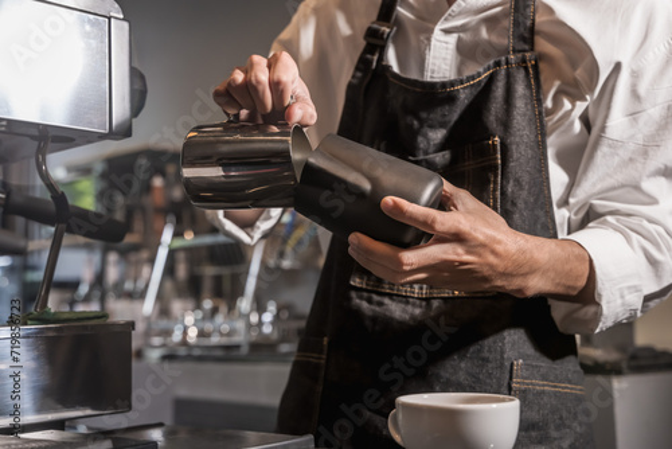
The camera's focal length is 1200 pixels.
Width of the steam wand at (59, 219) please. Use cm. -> approx. 1.0 centimetres
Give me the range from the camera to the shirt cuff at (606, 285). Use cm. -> approx. 111.2 centimetres
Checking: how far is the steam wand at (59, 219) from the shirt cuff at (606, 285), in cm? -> approx. 49.6 centimetres
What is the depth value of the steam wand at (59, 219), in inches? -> approx. 39.3 inches
